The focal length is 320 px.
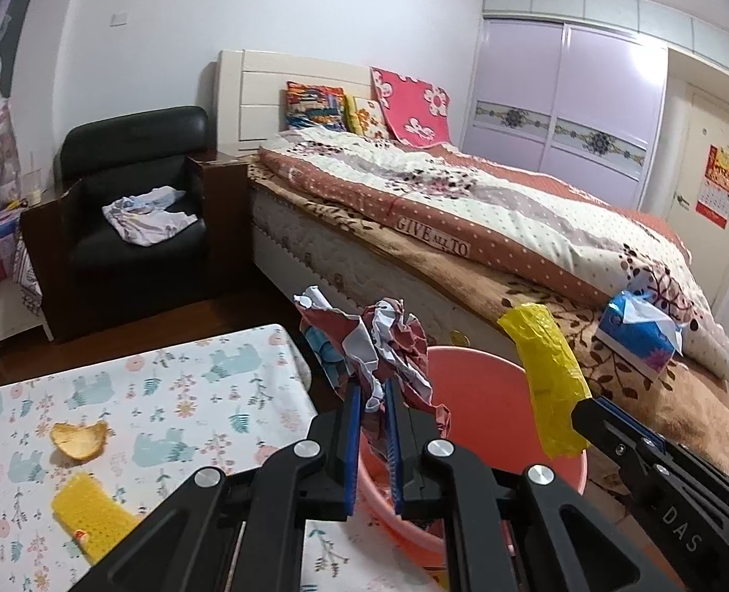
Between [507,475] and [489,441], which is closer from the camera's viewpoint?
[507,475]

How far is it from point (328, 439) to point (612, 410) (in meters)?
0.14

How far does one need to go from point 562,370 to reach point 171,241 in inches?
45.89

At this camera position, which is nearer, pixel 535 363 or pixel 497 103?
pixel 535 363

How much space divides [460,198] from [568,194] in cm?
97.3

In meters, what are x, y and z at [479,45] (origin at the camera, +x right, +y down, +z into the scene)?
(1.091, -2.466, 2.309)

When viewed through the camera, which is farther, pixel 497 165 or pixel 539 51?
pixel 539 51

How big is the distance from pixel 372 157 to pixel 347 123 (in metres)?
0.92

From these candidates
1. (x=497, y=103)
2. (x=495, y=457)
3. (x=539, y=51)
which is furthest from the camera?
(x=497, y=103)

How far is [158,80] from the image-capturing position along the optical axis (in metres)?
1.15

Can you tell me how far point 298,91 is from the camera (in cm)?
150.1

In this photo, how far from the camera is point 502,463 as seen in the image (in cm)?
32.1

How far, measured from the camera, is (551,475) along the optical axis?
0.06 meters

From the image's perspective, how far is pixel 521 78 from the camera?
7.120ft

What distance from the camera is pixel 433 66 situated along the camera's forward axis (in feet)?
7.08

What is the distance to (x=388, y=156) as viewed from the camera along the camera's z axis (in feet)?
3.42

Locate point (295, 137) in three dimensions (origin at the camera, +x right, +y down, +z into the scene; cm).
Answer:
(-31.3, -70.9, 130.6)

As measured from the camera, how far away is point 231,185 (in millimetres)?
1080

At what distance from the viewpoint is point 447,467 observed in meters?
0.07

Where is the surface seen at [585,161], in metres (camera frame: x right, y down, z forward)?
(1.763, -1.100, 1.989)

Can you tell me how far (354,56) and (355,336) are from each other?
2282mm

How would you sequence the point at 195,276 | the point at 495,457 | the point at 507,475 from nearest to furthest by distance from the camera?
the point at 507,475, the point at 495,457, the point at 195,276

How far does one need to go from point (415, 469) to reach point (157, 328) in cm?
126.4
